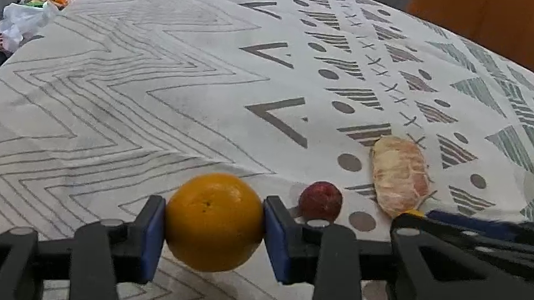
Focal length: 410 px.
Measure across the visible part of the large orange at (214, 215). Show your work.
True size ~ 3.4 cm
Edges: (214, 173), (214, 271)
Apparent size = 271 - 173 = 98 px
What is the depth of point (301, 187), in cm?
23.1
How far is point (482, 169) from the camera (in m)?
0.289
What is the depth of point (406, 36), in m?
0.447
